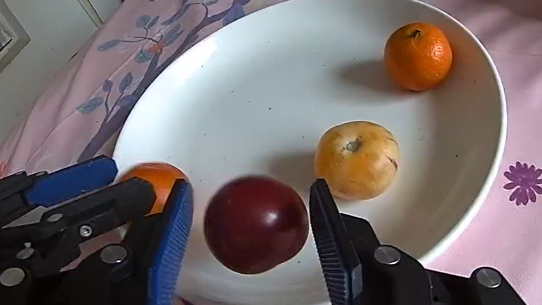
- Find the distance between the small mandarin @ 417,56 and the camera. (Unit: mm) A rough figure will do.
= 193
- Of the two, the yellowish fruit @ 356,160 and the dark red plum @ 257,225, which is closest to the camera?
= dark red plum
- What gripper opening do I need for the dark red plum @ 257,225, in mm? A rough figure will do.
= 35
